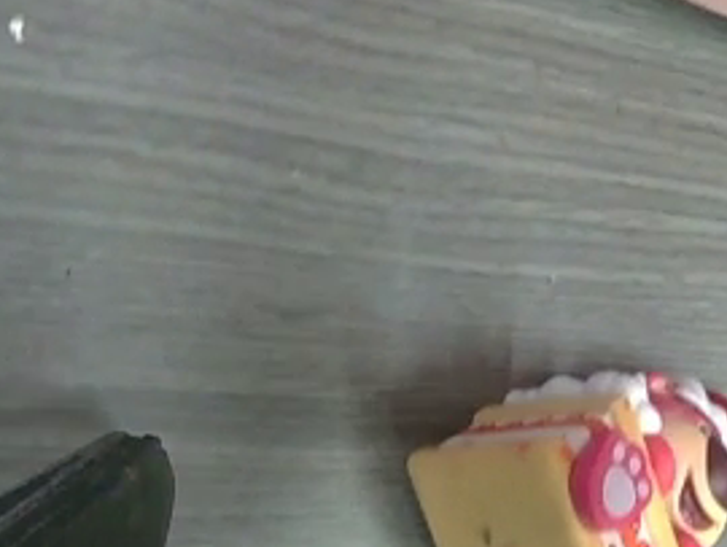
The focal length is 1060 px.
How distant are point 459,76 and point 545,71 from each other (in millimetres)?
20

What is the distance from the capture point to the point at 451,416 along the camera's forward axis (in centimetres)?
20.1

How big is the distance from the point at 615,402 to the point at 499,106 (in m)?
0.065

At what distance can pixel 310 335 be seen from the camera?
0.190m

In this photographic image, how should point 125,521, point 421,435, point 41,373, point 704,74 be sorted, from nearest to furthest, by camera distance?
point 125,521, point 41,373, point 421,435, point 704,74

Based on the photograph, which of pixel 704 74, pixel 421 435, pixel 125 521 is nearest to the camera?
pixel 125 521

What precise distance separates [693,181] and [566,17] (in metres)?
0.046

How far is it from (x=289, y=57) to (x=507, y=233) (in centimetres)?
5.3

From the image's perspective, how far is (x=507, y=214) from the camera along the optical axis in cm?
20.6

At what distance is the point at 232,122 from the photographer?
0.184 metres

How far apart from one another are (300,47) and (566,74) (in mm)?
56

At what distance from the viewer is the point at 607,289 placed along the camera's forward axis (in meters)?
0.216

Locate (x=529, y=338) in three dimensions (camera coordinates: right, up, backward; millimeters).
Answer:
(33, -13, -208)

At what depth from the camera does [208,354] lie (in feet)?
0.599

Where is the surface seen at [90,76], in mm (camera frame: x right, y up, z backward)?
(-43, 31, -175)

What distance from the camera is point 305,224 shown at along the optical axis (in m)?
0.190

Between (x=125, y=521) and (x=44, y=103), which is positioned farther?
(x=44, y=103)

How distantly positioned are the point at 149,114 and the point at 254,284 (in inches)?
1.28

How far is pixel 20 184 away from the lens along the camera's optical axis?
17.1 centimetres

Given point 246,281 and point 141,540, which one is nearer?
point 141,540

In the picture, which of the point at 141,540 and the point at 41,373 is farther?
the point at 41,373

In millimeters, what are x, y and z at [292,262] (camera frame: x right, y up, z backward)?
(-12, 2, -188)

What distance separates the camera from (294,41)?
189 millimetres
